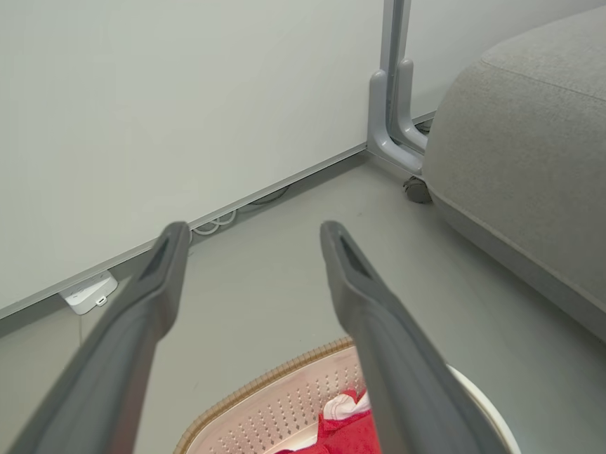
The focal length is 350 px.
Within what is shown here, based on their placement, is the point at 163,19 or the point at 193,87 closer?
the point at 163,19

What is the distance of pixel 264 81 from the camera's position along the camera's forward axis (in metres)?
0.581

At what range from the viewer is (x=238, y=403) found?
0.365 m

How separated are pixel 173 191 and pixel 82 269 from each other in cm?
22.1

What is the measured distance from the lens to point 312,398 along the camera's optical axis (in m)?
0.438

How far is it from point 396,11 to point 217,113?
41.0 cm

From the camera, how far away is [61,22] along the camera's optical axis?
0.379 m

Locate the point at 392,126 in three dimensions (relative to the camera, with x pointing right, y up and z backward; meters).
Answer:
(0.216, 0.244, -0.848)

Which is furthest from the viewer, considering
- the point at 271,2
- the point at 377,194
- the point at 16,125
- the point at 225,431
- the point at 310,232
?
the point at 377,194

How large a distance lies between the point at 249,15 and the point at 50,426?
580 millimetres

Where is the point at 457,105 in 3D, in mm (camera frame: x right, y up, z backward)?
(227, 180, -521)

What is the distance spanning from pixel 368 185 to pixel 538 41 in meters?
0.427

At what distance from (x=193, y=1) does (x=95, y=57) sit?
0.158 meters

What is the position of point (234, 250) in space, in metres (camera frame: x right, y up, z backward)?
(-0.146, -0.051, -0.717)

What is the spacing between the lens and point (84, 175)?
50.1 centimetres

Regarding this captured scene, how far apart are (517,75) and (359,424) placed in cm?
46.5

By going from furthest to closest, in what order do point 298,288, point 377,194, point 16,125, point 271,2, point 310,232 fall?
point 377,194
point 310,232
point 298,288
point 271,2
point 16,125

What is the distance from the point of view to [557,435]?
45.6 cm

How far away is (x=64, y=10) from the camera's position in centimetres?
37.4

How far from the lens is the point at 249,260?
694mm

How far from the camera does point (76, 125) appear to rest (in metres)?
0.454

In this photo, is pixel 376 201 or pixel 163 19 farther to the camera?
pixel 376 201
